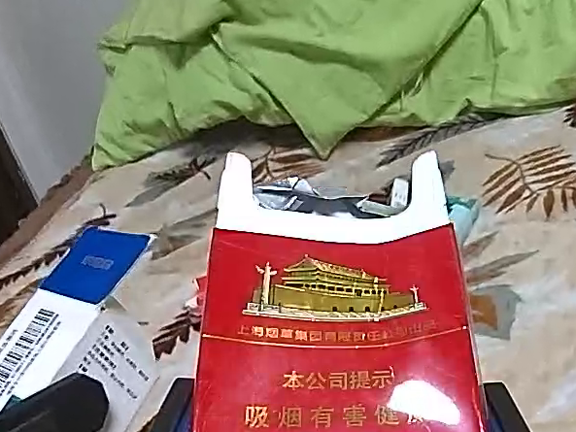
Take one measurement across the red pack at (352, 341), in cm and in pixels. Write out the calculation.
Physical size ≈ 5.3 cm
Edge pixels: (199, 343), (473, 340)
Size in the image = √((473 - 199)² + (343 - 340)²) = 274 px
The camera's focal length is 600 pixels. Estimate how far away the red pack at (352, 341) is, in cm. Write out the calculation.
Depth = focal length × physical size / size in the image = 600 × 5.3 / 274 = 11.6 cm
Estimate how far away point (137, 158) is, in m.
0.940
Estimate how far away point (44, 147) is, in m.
1.312
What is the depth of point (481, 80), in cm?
74.9
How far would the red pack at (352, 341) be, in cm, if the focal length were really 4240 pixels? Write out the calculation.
Depth = focal length × physical size / size in the image = 4240 × 5.3 / 274 = 82.0 cm
